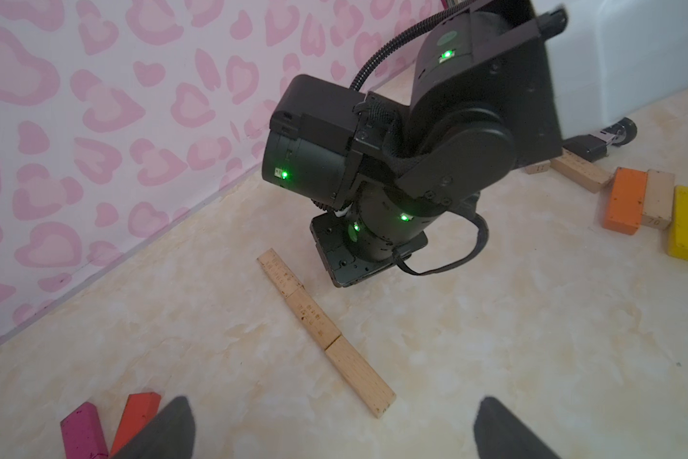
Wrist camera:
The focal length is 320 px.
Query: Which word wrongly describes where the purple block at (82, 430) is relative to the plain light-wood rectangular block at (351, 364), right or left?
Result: right
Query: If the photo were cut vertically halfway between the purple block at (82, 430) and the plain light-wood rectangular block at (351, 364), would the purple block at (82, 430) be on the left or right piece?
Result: left
